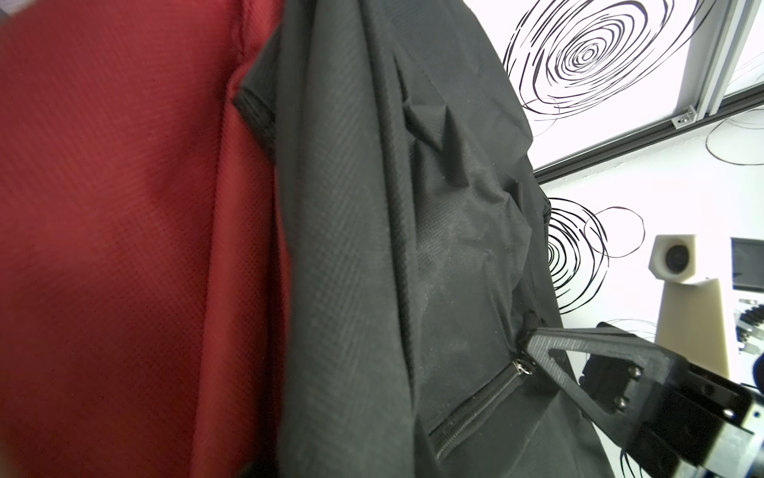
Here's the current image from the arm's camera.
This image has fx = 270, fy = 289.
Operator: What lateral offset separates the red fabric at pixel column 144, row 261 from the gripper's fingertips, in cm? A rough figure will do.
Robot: That's 5 cm left.
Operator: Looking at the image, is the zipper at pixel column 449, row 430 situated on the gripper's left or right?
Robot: The zipper at pixel column 449, row 430? right.
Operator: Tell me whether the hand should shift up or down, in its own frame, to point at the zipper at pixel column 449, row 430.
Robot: Go down.
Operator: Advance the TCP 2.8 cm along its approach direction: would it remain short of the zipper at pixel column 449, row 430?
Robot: Nope.
